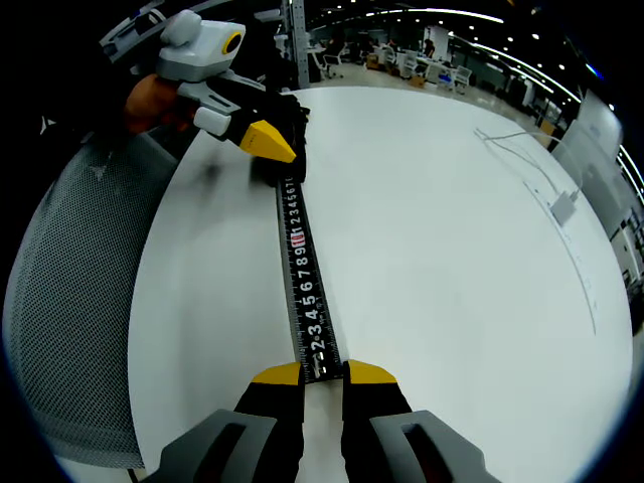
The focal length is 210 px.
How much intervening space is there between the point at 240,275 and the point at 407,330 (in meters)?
0.130

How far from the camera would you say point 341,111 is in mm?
306

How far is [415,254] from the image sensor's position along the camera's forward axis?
158 mm

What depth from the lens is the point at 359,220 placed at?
0.579 feet

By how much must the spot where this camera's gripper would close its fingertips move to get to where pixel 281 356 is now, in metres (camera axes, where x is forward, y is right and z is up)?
(0.002, -0.032, -0.004)

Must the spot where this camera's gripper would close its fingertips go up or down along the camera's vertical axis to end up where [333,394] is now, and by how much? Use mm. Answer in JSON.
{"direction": "down", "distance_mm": 24}

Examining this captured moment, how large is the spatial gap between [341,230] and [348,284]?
4.7 centimetres

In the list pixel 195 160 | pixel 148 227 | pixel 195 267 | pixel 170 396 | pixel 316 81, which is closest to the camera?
pixel 170 396

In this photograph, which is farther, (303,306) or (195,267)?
(195,267)

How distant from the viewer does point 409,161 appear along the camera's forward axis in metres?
0.216

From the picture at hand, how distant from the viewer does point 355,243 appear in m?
0.166

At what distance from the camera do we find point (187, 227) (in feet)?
0.623

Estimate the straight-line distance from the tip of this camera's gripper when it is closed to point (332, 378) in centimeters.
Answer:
2.4

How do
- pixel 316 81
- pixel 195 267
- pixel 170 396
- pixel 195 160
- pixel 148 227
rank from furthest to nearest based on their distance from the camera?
1. pixel 316 81
2. pixel 195 160
3. pixel 148 227
4. pixel 195 267
5. pixel 170 396

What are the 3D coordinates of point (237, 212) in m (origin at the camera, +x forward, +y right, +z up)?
(0.193, -0.083, 0.043)

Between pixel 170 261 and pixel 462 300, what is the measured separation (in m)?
0.261

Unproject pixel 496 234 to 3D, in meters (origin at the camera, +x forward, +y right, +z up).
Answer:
(0.163, 0.175, 0.022)

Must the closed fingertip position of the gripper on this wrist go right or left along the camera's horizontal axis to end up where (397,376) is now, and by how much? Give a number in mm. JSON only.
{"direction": "right", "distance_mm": 44}

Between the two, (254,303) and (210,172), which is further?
(210,172)

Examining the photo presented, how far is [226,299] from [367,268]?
0.359 ft

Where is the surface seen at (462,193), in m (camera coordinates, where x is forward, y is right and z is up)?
(0.190, 0.152, 0.069)

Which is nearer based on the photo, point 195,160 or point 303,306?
point 303,306

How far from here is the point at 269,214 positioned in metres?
0.190

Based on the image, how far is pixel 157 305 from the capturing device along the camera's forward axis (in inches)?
5.80

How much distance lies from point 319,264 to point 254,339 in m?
0.073

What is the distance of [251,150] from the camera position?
0.546 ft

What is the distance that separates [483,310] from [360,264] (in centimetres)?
10.9
